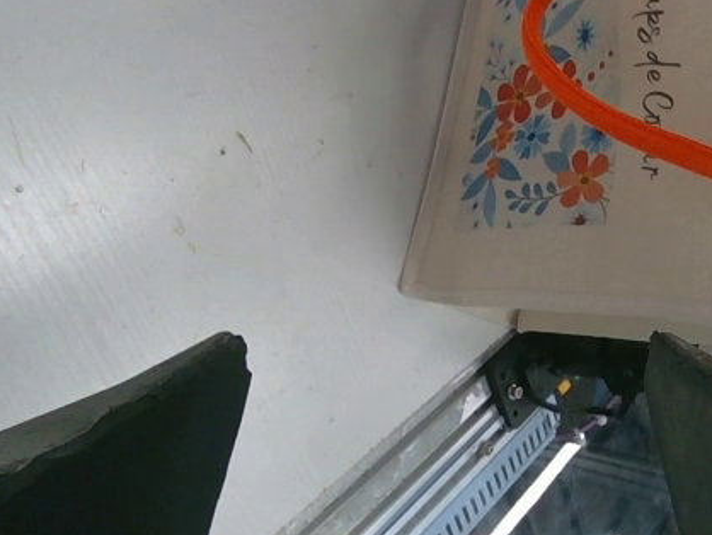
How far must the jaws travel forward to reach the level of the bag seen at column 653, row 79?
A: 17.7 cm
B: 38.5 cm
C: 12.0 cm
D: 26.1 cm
D: 26.1 cm

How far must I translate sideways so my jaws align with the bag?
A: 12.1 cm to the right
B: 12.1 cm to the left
A: 12.1 cm to the right

